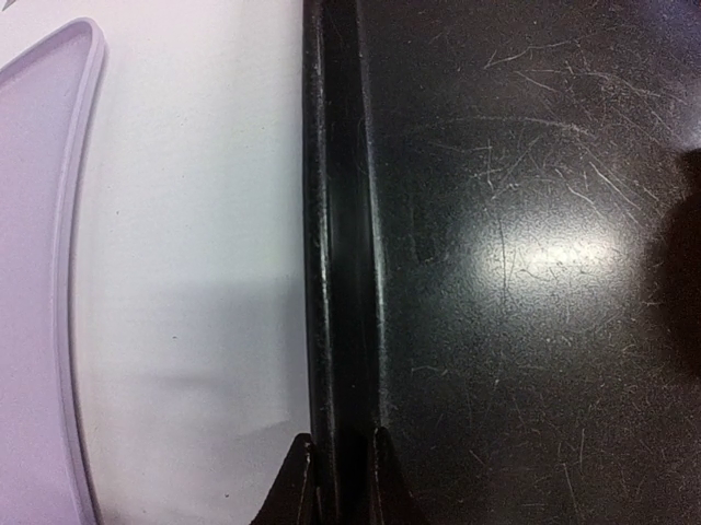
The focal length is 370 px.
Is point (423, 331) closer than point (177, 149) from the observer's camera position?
Yes

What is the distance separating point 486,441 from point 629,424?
0.049 m

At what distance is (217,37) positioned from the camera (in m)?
0.131

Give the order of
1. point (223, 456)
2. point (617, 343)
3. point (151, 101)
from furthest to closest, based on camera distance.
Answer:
point (151, 101)
point (223, 456)
point (617, 343)

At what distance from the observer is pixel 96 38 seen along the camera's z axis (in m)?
0.136

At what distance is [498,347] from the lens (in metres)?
0.096

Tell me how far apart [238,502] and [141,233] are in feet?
0.336

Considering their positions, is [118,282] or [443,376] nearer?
[443,376]

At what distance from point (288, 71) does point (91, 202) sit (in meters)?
0.098

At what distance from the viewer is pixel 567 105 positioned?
0.326ft

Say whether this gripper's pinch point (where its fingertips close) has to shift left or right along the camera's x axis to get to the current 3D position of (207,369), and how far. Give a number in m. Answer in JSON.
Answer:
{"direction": "left", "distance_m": 0.043}

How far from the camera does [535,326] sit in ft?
0.310

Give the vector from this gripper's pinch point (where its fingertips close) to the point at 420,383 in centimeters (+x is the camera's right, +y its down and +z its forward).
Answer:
(2.3, -1.7, 0.5)

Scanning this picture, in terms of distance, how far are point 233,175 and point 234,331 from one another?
0.052 meters

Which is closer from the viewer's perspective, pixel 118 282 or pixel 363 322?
pixel 363 322

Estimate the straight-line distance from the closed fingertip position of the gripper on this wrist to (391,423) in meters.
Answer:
0.016

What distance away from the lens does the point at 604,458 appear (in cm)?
8.4

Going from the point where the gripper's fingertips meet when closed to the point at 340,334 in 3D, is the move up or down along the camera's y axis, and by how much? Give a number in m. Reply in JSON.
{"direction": "up", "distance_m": 0.033}

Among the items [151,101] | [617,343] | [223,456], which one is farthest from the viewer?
[151,101]

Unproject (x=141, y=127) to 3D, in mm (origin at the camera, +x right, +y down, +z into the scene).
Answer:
(-81, -53, 132)

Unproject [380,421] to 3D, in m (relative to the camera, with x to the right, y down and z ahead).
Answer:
(0.011, 0.046, 0.097)

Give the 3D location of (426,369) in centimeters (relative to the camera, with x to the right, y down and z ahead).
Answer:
(2.4, 3.1, 9.8)

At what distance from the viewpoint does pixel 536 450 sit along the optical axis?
0.089 m

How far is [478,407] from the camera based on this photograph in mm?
95

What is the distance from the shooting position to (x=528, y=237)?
98 millimetres

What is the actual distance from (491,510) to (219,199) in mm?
133

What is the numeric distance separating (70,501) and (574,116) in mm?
258
